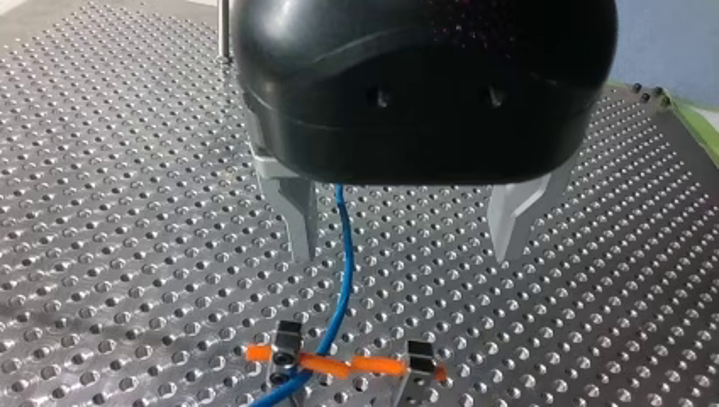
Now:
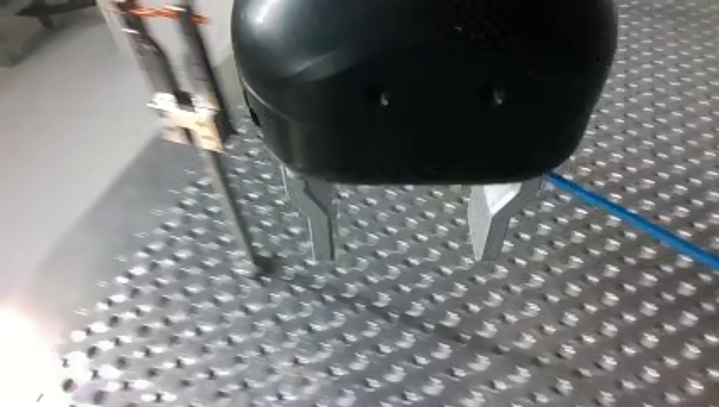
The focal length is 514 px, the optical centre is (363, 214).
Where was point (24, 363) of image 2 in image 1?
out of view
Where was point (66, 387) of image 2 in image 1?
out of view
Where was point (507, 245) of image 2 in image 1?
[137, 242]
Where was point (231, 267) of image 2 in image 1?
out of view
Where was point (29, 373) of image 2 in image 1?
out of view
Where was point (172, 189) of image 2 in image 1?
out of view
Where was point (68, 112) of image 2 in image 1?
out of view
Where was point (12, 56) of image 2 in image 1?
out of view
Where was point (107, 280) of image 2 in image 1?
out of view
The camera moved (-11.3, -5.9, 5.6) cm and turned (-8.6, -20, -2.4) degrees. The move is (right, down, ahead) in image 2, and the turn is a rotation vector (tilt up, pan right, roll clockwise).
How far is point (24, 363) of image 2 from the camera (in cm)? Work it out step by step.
Same point in image 1: out of view, so can't triangulate
Estimated depth ≈ 28.2 cm
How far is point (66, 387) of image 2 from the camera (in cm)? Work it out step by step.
Same point in image 1: out of view, so can't triangulate
Estimated depth ≈ 27.2 cm
